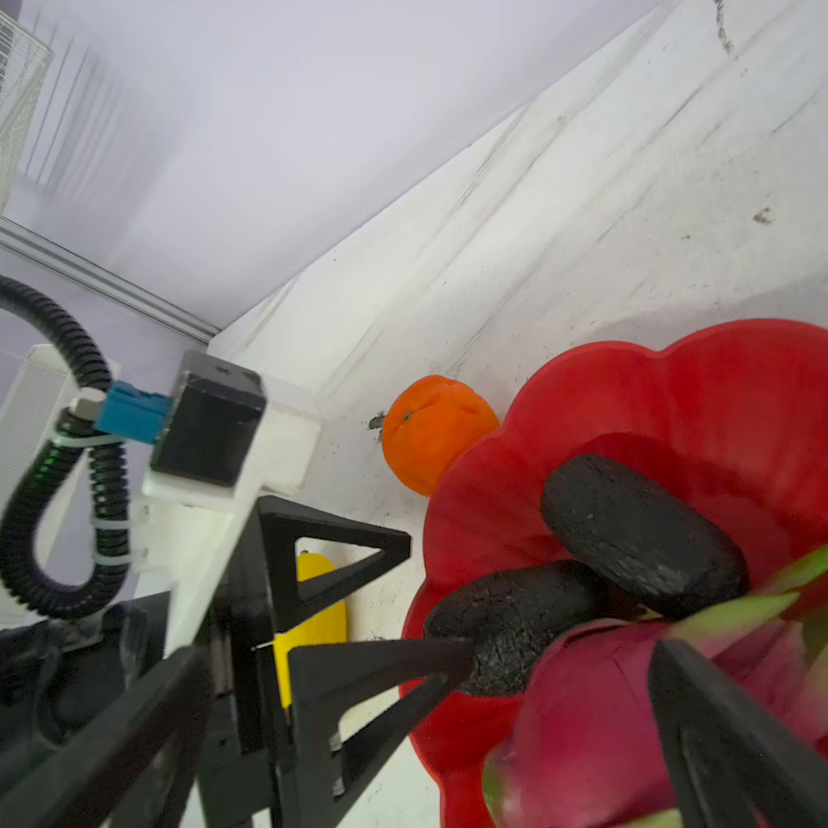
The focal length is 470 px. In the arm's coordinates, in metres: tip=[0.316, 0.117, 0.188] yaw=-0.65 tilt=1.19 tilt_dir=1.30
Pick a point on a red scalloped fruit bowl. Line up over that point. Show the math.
Red scalloped fruit bowl: pixel (761, 418)
Where the gripper would land: (615, 684)
Offset right in the image ≈ 0.063 m
Offset up in the image ≈ 0.091 m
Image right, in the arm's axes = (cos(yaw), sin(yaw)) = (cos(-0.65), sin(-0.65)) = (0.796, -0.605)
Image up, in the arm's axes = (-sin(yaw), cos(yaw)) = (0.605, 0.796)
Move = offset right * image right + offset up * image up = 0.063 * (0.796, -0.605) + 0.091 * (0.605, 0.796) = (0.105, 0.034) m
Target = tip + move = (0.316, 0.117) + (0.105, 0.034) = (0.421, 0.151) m
Distance to move = sqrt(0.105^2 + 0.034^2) = 0.110 m
Already lined up (within 0.02 m)? 0.110 >= 0.02, so no
